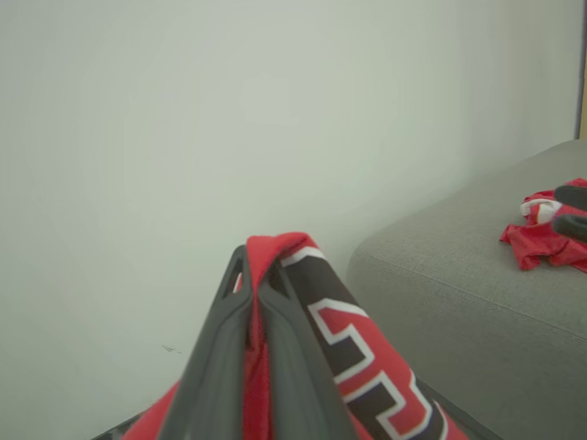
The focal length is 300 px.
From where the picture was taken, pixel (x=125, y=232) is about 0.647 m away.
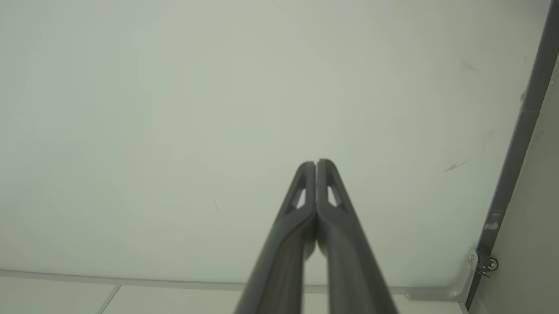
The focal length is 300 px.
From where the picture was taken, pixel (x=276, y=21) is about 0.694 m away.
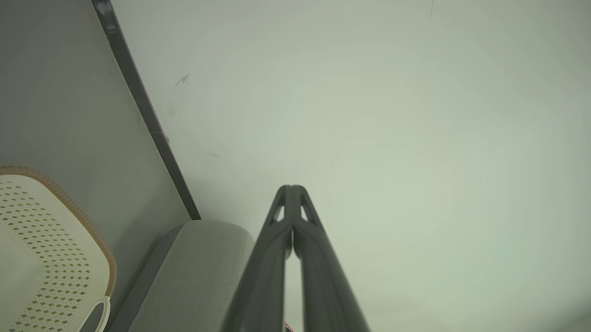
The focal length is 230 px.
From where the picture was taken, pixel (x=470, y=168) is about 0.483 m away.
